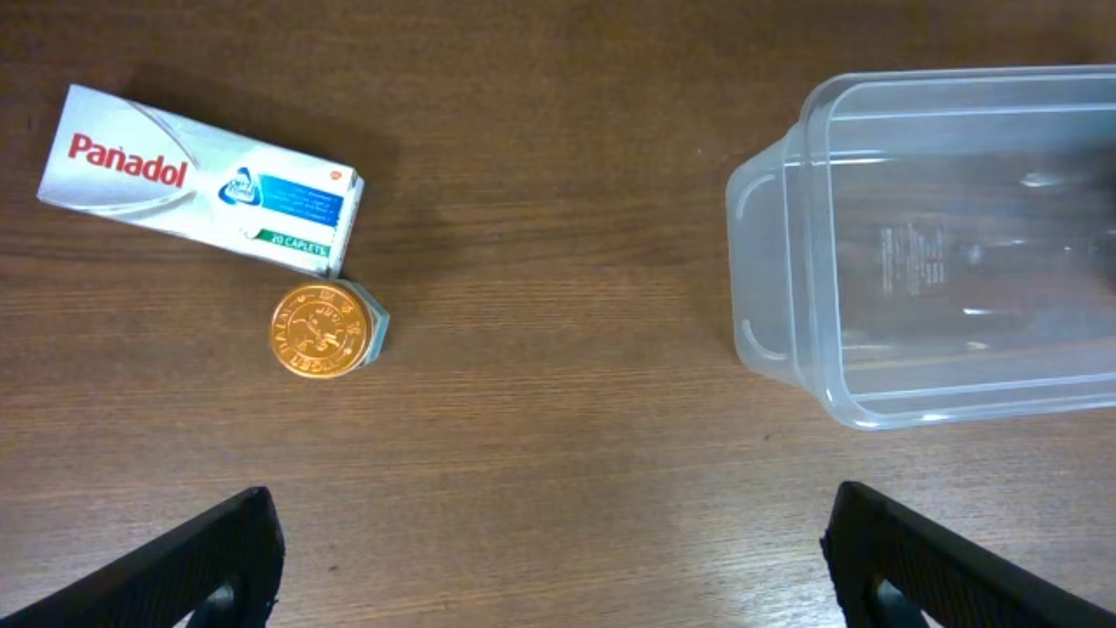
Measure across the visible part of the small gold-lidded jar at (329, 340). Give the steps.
Physical size ≈ 3.9 cm
Endpoints: (329, 281), (329, 377)
Size in pixels = 377 - 281 = 96 px
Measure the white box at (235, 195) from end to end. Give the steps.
Physical size ≈ 12.4 cm
Endpoints: (55, 141), (349, 230)
Size in pixels = sqrt((349 - 55)^2 + (230 - 141)^2) = 307 px
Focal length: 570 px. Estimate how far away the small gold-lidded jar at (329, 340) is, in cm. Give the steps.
Depth = focal length * physical size / size in pixels = 570 * 3.9 / 96 = 23.2 cm
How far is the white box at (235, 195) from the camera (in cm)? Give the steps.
Depth = focal length * physical size / size in pixels = 570 * 12.4 / 307 = 23.0 cm
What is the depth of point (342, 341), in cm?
22.6
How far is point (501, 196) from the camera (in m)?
0.289
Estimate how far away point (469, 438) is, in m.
0.288
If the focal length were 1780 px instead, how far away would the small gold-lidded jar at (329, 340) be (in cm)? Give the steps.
Depth = focal length * physical size / size in pixels = 1780 * 3.9 / 96 = 72.3 cm
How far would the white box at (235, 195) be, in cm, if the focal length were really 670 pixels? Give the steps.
Depth = focal length * physical size / size in pixels = 670 * 12.4 / 307 = 27.1 cm
